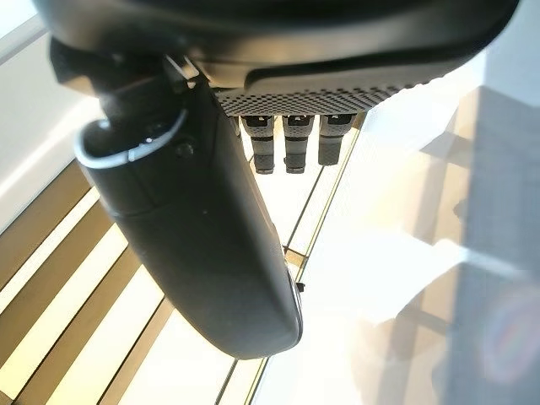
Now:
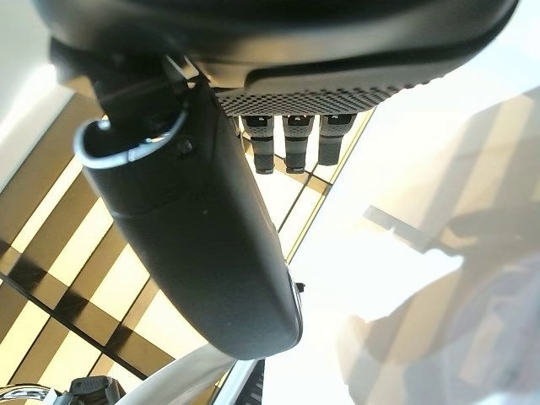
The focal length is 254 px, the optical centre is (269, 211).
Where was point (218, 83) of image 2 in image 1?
on the gripper
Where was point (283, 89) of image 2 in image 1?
on the gripper
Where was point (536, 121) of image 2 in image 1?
[457, 204]
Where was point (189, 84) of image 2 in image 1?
on the gripper
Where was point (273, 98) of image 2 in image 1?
on the gripper
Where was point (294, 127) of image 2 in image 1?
on the gripper
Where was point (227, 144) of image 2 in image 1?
on the gripper
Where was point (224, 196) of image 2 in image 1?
on the gripper
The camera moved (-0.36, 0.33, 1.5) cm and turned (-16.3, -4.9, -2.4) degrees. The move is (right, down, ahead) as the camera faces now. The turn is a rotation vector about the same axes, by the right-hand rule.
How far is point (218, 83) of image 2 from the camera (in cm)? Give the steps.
In image 1: it moves with the camera, so can't triangulate
Depth by eye ≈ 5.8 cm
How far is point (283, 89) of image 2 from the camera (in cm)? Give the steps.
In image 1: it moves with the camera, so can't triangulate
Depth by eye ≈ 6.1 cm
